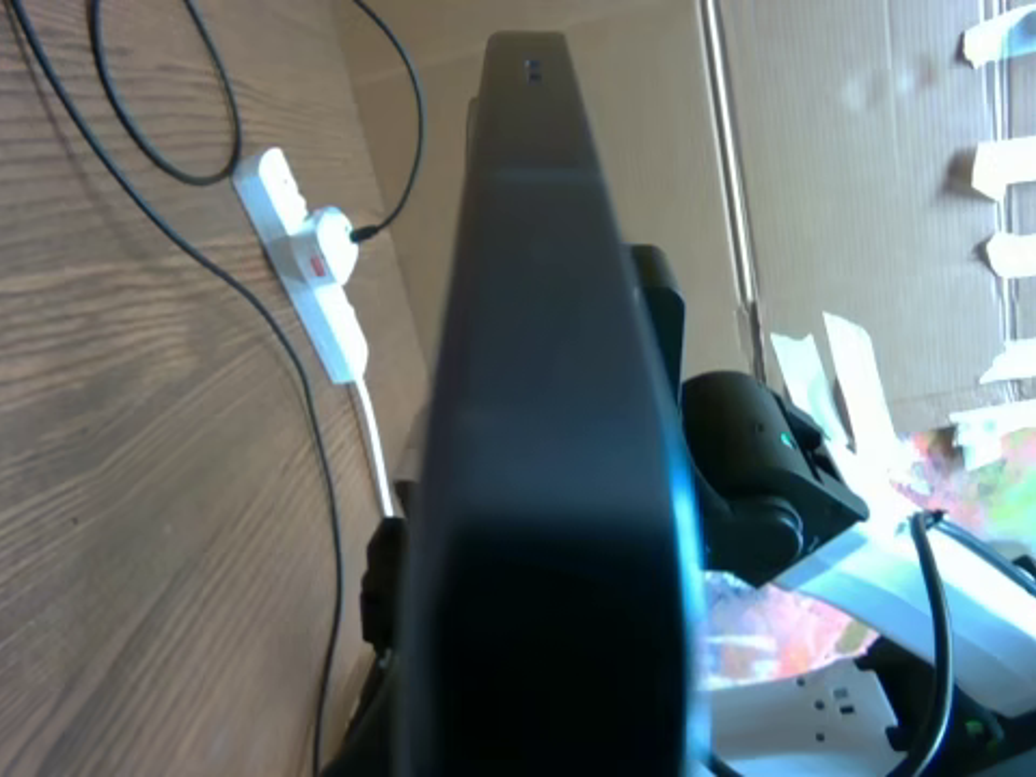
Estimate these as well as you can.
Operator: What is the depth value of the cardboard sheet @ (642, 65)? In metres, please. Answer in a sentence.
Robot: The scene depth at the cardboard sheet @ (642, 65) is 0.828 m.
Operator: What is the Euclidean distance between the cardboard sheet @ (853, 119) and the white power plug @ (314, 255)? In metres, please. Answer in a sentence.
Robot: The actual distance between the cardboard sheet @ (853, 119) and the white power plug @ (314, 255) is close to 0.666 m.
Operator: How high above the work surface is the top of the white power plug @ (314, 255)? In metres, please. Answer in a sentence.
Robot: The top of the white power plug @ (314, 255) is 0.053 m above the work surface.
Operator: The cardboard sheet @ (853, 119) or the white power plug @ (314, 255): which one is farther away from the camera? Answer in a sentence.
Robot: Ranking the cardboard sheet @ (853, 119) and the white power plug @ (314, 255) by depth, the farther comes out as the cardboard sheet.
